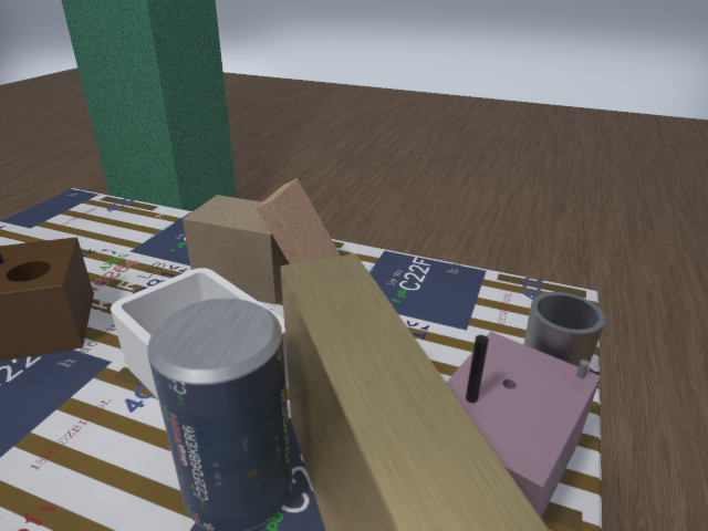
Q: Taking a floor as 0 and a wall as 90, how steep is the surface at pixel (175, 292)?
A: 90 degrees
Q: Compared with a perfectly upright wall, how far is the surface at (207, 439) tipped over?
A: 0 degrees
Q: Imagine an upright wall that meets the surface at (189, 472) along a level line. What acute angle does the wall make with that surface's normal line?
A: 90 degrees
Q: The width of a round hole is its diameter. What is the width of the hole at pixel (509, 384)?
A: 8mm
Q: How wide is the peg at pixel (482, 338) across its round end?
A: 7mm
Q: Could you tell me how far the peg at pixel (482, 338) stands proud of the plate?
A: 45mm
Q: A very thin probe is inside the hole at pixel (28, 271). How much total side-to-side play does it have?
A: 31mm
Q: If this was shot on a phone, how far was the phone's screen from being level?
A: 59 degrees
